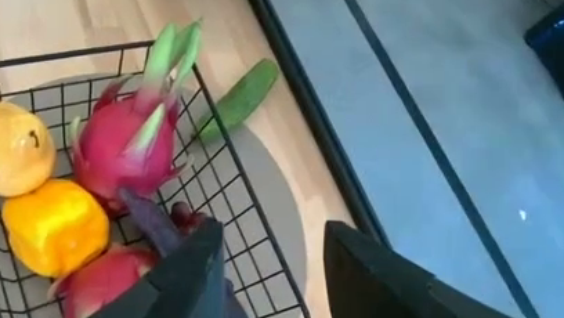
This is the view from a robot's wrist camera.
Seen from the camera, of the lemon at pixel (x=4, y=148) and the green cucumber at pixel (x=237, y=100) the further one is the green cucumber.
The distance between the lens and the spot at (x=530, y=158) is 222.2 centimeters.
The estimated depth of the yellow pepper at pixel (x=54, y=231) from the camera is 32.7 centimeters.
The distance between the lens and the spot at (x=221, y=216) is 48.6 centimeters.
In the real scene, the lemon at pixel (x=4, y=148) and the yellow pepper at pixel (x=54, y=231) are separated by 7.4 centimeters, point to point.
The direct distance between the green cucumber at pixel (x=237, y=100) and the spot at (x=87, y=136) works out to 20.1 centimeters.
